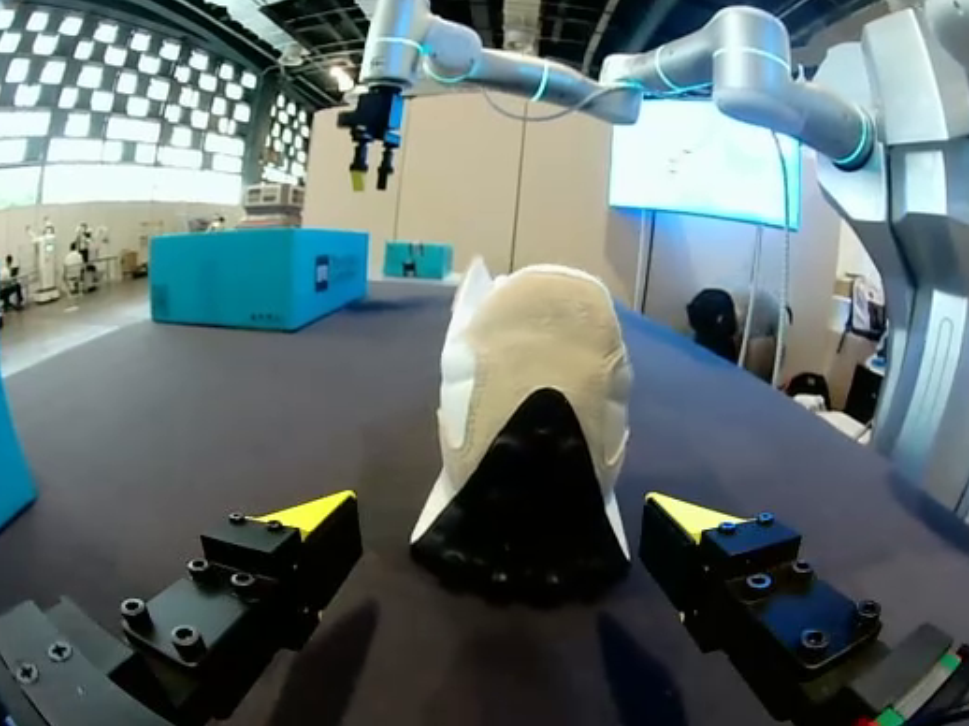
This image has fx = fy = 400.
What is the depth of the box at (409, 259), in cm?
188.1
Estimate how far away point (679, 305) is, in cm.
225.8
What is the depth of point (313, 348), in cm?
42.5
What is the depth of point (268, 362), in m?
0.364
